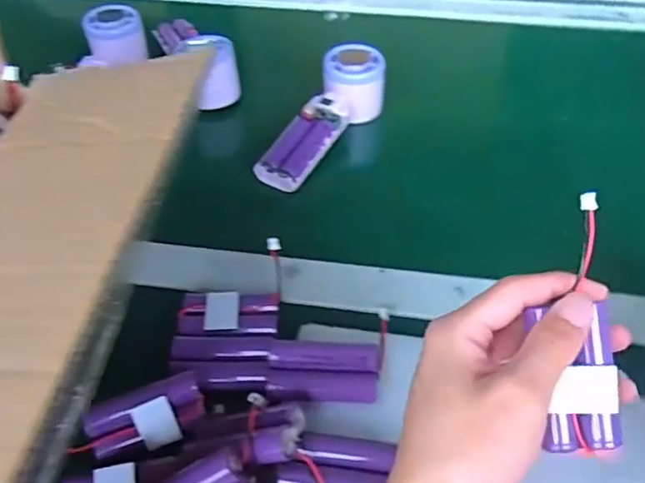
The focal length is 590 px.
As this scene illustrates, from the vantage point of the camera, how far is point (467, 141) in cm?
89.3

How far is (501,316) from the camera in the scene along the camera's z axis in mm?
265

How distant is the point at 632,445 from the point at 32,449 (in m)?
0.322

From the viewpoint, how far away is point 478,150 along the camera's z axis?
2.928 feet

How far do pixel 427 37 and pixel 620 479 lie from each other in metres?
0.669

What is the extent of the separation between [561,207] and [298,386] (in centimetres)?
64.0

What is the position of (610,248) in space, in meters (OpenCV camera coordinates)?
(0.407, 0.010, 0.840)

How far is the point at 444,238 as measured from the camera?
3.046 feet

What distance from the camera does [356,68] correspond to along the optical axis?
546 millimetres

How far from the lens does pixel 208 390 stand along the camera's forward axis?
36.0cm

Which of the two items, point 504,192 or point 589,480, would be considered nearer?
point 589,480

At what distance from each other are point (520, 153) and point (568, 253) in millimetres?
164

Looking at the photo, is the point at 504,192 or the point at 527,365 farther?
the point at 504,192

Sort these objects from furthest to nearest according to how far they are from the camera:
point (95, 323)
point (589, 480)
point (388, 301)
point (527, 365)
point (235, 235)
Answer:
point (235, 235), point (388, 301), point (589, 480), point (527, 365), point (95, 323)

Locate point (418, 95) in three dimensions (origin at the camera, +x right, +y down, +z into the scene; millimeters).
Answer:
(143, -218, 885)

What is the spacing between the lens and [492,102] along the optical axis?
866 millimetres

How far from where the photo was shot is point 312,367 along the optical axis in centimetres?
36.5

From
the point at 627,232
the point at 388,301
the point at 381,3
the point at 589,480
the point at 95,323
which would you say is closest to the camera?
the point at 95,323

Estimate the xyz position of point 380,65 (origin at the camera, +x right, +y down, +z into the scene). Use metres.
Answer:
(0.054, -0.163, 0.550)

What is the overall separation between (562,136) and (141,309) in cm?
66.5

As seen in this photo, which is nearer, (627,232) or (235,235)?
(235,235)

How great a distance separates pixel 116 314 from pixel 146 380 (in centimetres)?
20.3

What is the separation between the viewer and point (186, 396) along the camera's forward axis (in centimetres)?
35.3
